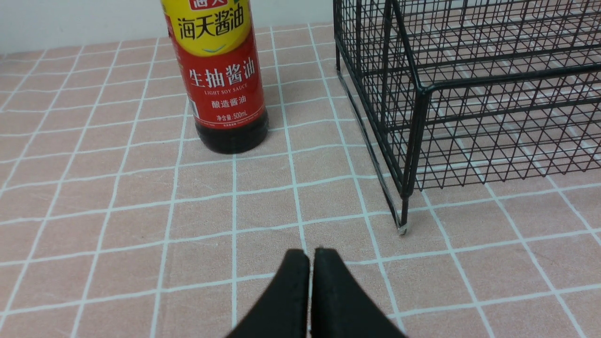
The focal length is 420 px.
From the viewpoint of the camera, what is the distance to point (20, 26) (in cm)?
53.3

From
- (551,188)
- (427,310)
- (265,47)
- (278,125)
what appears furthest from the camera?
(265,47)

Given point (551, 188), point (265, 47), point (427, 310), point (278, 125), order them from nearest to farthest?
1. point (427, 310)
2. point (551, 188)
3. point (278, 125)
4. point (265, 47)

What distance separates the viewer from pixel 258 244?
1.016ft

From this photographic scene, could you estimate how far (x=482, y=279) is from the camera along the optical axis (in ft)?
0.916

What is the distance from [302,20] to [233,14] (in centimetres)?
29.2

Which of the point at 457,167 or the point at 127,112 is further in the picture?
the point at 127,112

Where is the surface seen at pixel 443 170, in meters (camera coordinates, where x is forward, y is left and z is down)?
(0.352, -0.118, -0.003)

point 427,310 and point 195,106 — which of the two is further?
point 195,106

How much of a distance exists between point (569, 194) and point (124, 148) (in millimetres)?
382

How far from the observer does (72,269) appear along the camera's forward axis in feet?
0.985

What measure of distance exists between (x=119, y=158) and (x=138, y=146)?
2.1 cm

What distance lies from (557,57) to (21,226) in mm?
555

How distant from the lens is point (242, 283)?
28.7 centimetres

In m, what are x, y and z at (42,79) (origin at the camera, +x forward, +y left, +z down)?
(0.502, 0.305, -0.112)

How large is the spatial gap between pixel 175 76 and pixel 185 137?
0.120 metres

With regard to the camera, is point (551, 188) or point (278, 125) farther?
point (278, 125)

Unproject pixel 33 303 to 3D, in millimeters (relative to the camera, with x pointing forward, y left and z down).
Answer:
(281, 177, 86)

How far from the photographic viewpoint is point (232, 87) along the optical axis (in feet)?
1.115

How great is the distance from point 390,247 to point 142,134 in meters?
0.261

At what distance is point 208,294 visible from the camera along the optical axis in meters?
0.282

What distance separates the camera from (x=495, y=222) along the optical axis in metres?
0.314

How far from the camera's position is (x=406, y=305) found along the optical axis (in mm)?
268
